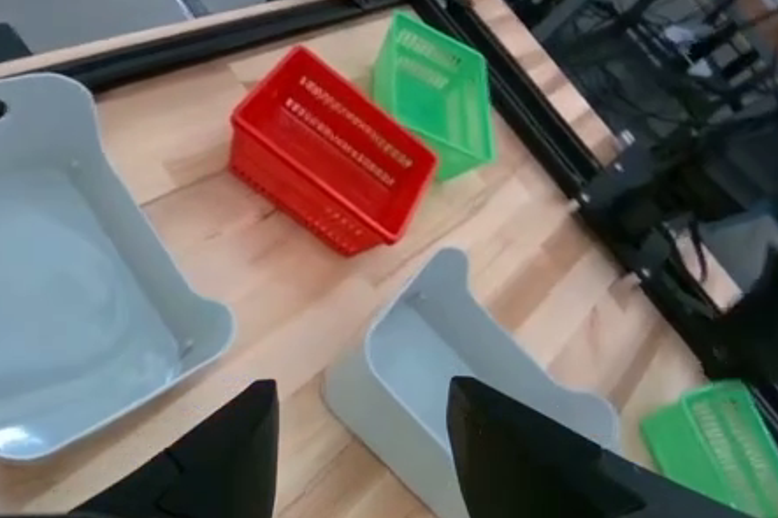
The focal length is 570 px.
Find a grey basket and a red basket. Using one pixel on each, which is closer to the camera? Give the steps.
Grey basket: at (62, 323), depth: about 35.1 cm
Red basket: at (327, 157), depth: about 50.3 cm
Depths: 35.1 < 50.3
Answer: grey basket
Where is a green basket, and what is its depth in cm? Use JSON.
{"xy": [429, 72], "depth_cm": 60.9}
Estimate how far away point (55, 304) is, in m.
0.353
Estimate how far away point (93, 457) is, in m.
0.332
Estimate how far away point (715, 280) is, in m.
0.742
